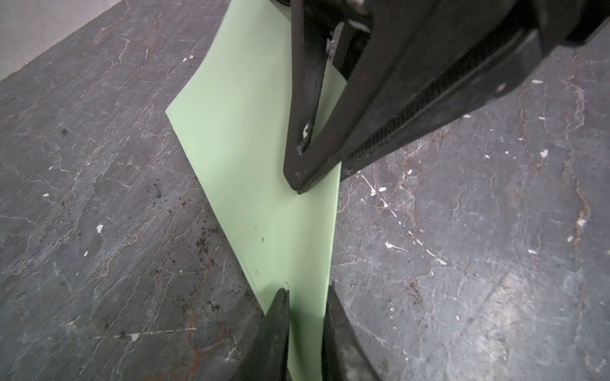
<question>What's the distance from my viewpoint to pixel <353, 189>?
A. 14 cm
B. 9 cm</question>
<answer>A. 14 cm</answer>
<question>How far is it from pixel <505, 307> over to pixel <288, 277>?
A. 10 cm
B. 25 cm
C. 16 cm
D. 7 cm</question>
<answer>A. 10 cm</answer>
<question>What's the distance to pixel <88, 277> from the camera position?
A. 7 cm
B. 14 cm
C. 47 cm
D. 25 cm</question>
<answer>B. 14 cm</answer>
<question>From the camera's viewpoint, is pixel <505, 307> closer in than pixel <212, 231>?
A. No
B. Yes</question>
<answer>B. Yes</answer>
<question>How far away from the viewer does pixel <554, 239> sit?
A. 11 cm
B. 6 cm</question>
<answer>A. 11 cm</answer>
<question>how far away is pixel <288, 277> from the camera in this shot
A. 22 cm
B. 11 cm</question>
<answer>B. 11 cm</answer>
<question>How far off is pixel <169, 358> from whoever took this picture?
A. 3 cm
B. 7 cm
C. 5 cm
D. 11 cm</question>
<answer>D. 11 cm</answer>
